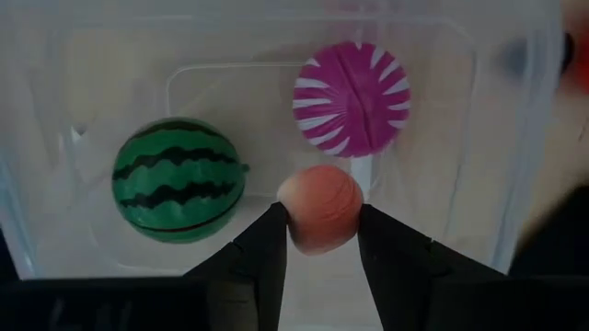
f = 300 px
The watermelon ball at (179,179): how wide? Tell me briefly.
Maybe 52 mm.

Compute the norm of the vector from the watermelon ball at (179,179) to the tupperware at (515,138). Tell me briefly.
Estimated: 182 mm.

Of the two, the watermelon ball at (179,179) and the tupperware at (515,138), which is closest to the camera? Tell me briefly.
The watermelon ball is closer.

